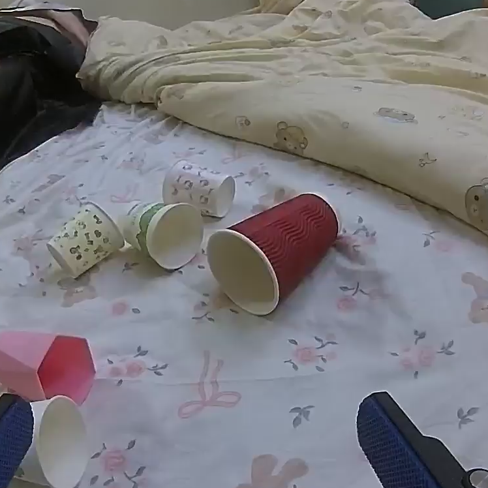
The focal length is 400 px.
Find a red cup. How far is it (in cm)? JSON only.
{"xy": [259, 259], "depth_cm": 33.2}
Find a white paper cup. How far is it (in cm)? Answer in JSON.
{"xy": [56, 457], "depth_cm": 26.5}
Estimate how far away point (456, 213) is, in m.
0.37
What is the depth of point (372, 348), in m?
0.31
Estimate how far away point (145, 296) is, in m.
0.42
